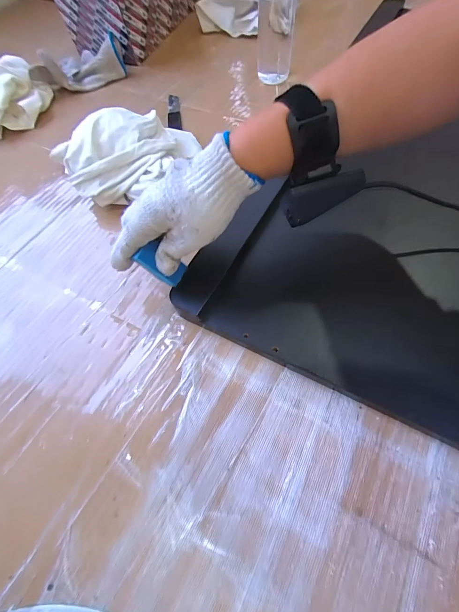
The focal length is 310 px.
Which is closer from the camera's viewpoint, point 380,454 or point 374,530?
point 374,530

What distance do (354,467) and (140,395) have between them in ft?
0.651

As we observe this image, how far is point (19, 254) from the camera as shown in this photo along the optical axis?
1.329 feet

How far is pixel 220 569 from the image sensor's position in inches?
9.01

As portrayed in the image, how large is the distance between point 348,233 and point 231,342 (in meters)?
0.190

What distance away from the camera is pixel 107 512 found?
10.09 inches

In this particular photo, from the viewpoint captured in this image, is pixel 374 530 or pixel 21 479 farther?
pixel 21 479

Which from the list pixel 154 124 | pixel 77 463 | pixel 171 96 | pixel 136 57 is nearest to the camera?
pixel 77 463

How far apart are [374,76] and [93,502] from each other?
1.285 feet

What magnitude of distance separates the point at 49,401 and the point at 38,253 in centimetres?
19.6

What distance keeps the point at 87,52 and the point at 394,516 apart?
0.841 m

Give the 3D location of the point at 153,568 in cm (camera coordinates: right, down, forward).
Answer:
(-5.5, 19.3, 23.1)

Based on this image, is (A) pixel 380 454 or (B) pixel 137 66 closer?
(A) pixel 380 454

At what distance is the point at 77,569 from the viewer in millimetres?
238

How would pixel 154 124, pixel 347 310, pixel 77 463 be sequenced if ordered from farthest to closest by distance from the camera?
pixel 154 124
pixel 347 310
pixel 77 463

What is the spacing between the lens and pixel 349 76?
0.723 feet

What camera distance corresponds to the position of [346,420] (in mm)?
266

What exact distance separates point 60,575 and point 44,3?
119.7 centimetres

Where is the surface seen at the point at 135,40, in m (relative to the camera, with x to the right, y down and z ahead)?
(-0.173, -0.496, 0.600)

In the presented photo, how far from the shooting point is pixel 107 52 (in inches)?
22.43

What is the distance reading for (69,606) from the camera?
0.227 m

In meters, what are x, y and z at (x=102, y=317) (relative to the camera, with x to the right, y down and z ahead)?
(-0.136, 0.013, 0.346)

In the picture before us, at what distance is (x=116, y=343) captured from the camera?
1.080ft
